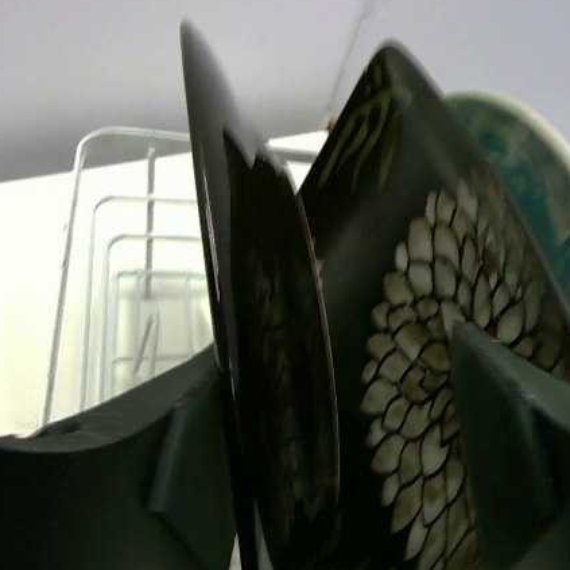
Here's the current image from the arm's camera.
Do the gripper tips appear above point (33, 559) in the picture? Yep.
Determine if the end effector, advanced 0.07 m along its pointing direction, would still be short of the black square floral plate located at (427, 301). Nope.
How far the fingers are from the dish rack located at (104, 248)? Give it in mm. ~267 mm.
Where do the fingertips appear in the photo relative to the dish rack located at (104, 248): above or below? Below.
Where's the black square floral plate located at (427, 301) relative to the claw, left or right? Right.
